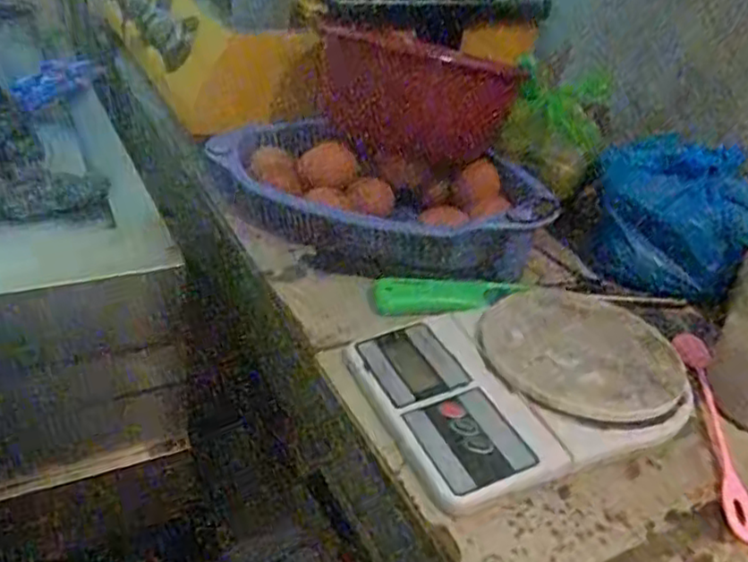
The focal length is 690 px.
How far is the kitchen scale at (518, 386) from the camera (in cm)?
46.1
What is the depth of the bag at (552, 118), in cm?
66.7
